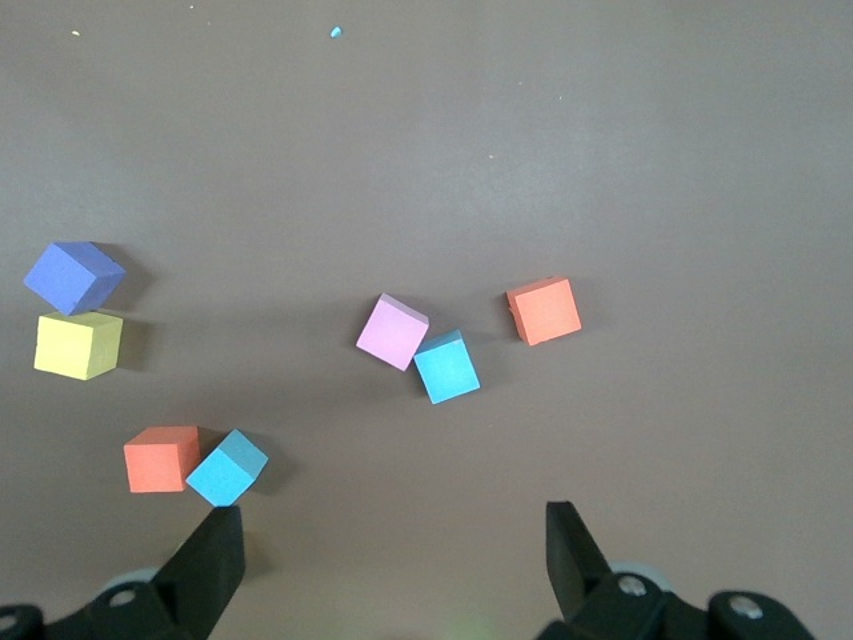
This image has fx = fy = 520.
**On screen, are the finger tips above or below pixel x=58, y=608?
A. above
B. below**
A.

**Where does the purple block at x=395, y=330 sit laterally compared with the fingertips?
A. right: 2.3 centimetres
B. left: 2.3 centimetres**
B.

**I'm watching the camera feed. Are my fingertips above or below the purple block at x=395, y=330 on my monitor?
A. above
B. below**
B.

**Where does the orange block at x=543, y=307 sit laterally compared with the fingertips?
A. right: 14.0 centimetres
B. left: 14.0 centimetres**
A.

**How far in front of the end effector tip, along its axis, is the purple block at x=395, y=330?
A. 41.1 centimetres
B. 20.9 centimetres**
A.

